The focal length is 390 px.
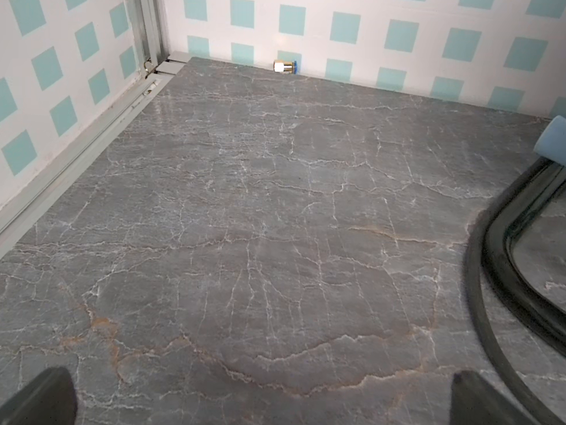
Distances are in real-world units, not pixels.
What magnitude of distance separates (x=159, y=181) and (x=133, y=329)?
0.113 metres

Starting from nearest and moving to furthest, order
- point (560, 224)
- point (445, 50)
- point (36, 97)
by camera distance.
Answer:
point (560, 224) → point (36, 97) → point (445, 50)

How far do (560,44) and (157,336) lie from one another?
42.6 centimetres

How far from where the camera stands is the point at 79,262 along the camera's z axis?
24.1 centimetres

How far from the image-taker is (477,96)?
1.399 ft

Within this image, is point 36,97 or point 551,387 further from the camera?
point 36,97

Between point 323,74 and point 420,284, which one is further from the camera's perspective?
point 323,74

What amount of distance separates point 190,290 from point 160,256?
0.032m

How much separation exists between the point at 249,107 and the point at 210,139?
0.059 meters

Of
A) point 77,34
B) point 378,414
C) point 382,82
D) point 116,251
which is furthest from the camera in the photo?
point 382,82

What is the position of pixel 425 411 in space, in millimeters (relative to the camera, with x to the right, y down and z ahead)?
(68, 89, 203)

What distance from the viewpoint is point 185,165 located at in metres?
0.306

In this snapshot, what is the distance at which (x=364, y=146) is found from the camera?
0.339m

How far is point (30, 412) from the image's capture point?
3.14 inches

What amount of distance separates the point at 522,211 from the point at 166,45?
0.411 m

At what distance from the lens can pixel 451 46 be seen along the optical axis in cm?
39.9

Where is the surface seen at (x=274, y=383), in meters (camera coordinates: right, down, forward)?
(-0.005, 0.080, 0.205)

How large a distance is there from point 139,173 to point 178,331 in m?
0.132

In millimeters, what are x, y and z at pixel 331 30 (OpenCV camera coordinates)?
(52, -189, 417)

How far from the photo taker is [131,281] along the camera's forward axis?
235mm

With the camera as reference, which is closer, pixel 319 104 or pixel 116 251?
pixel 116 251

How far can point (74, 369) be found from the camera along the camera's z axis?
0.200 meters

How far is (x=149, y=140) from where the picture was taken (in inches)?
12.78
